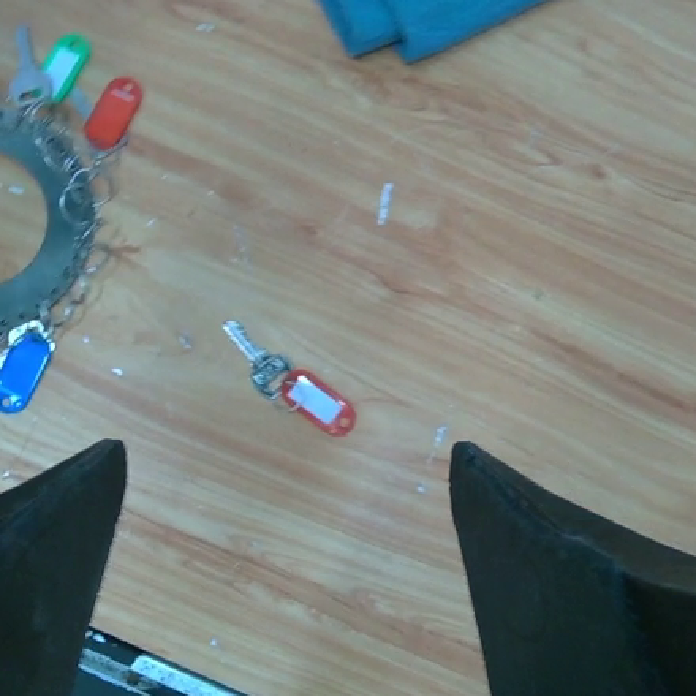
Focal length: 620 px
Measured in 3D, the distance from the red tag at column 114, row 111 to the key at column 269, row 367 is 18.0 centimetres.
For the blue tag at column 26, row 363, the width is 2.3 centimetres.
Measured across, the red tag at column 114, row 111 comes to 2.4 centimetres.
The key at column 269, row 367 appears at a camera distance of 36.0 centimetres.
